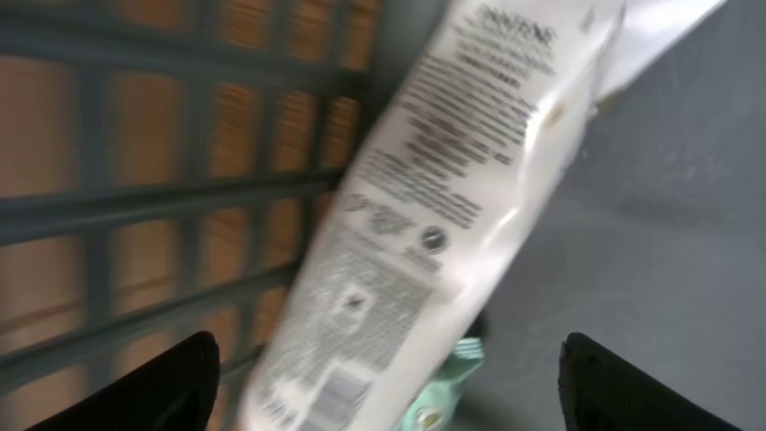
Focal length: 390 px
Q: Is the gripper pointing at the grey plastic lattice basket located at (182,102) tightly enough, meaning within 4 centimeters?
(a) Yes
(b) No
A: (b)
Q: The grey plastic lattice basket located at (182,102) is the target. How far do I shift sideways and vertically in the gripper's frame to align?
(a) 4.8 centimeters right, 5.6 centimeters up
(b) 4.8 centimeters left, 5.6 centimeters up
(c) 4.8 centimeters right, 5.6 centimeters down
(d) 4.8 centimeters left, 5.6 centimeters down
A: (b)
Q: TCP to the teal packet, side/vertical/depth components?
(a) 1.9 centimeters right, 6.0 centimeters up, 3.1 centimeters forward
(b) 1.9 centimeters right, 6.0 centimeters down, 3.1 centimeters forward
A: (b)
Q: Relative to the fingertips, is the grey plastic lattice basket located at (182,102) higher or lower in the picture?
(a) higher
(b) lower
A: (a)
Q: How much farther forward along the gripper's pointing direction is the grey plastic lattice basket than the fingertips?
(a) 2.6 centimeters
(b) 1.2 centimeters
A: (a)
